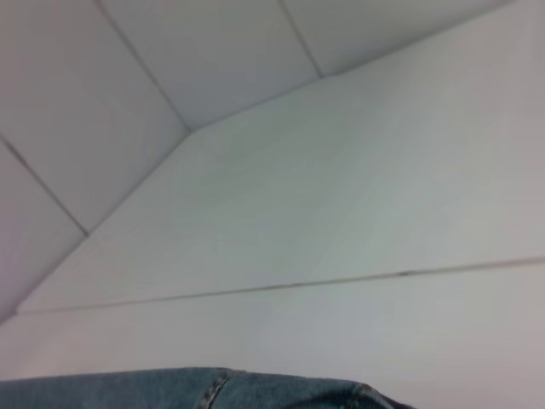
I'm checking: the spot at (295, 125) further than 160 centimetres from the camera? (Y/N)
N.
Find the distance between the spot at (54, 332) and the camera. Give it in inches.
27.5
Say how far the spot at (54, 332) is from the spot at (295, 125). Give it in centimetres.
48.3
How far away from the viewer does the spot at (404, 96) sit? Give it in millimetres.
723
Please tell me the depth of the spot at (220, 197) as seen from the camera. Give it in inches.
30.9
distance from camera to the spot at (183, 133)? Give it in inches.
46.7
